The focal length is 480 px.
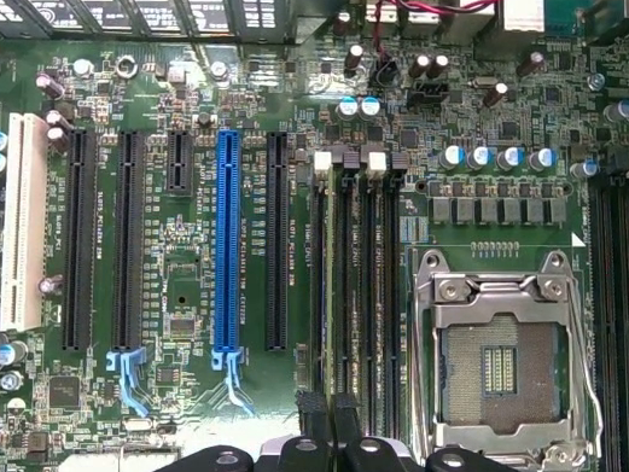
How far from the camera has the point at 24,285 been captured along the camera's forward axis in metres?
0.185

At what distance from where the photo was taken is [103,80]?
0.671 feet

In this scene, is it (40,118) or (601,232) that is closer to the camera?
(40,118)

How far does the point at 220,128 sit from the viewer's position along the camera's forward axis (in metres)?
0.207

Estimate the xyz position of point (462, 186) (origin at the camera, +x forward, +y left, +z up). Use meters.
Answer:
(0.213, -0.066, 0.022)

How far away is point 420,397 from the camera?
0.204 meters

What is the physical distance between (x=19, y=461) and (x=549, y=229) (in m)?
0.248

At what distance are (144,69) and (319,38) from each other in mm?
79

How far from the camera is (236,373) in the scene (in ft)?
0.632

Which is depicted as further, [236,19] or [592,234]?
[592,234]

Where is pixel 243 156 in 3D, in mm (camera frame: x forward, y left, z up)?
(207, 31, 35)

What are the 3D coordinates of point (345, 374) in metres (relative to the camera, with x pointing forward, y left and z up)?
(0.203, -0.013, -0.059)

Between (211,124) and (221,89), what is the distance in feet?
0.054

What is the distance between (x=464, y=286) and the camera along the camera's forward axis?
205 mm

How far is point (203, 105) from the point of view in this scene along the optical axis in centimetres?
20.7

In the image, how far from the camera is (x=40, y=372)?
195mm

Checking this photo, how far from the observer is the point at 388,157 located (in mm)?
210

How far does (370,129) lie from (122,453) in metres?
0.173

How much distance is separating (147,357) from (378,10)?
6.89 inches

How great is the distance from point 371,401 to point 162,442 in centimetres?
8.9
